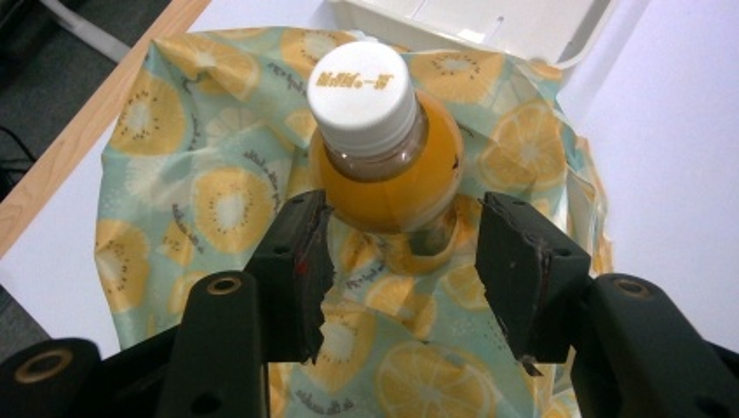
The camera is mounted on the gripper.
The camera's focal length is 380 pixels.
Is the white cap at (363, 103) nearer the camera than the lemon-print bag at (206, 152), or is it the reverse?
The white cap is the nearer one.
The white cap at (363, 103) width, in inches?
Around 1.1 inches across.
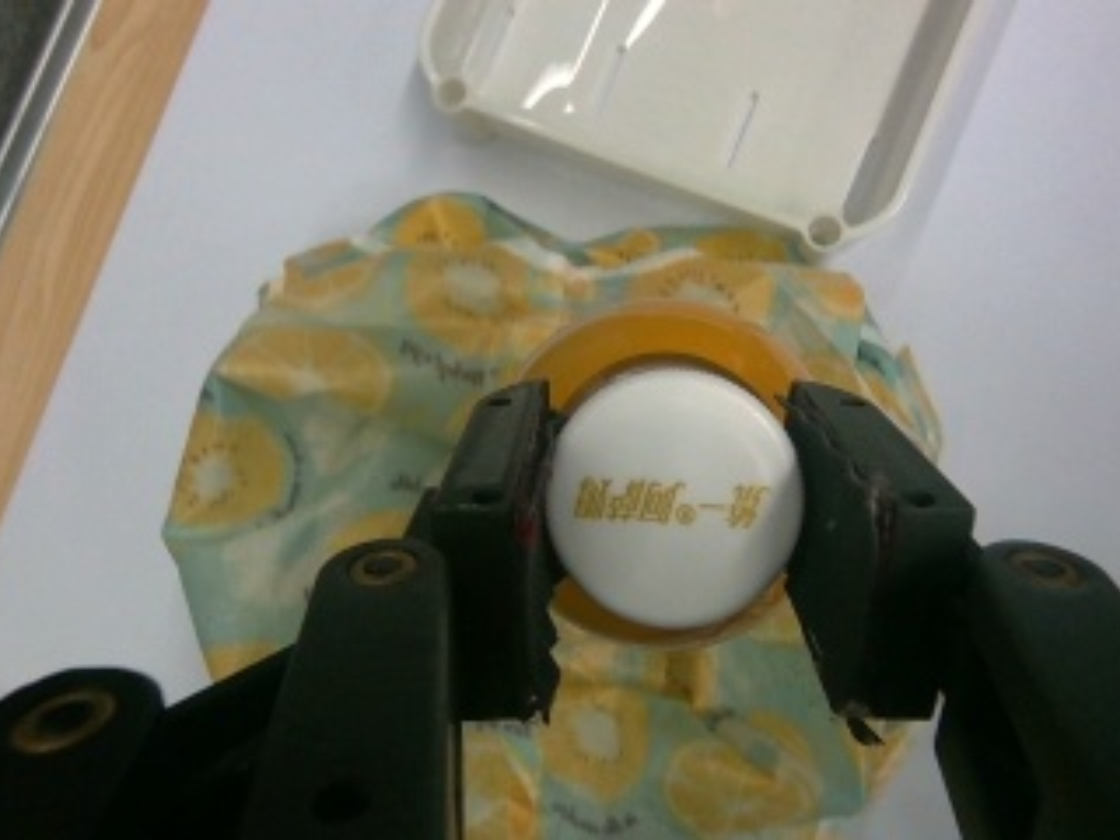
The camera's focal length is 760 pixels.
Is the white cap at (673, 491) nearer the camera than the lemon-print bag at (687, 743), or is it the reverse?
The white cap is the nearer one.
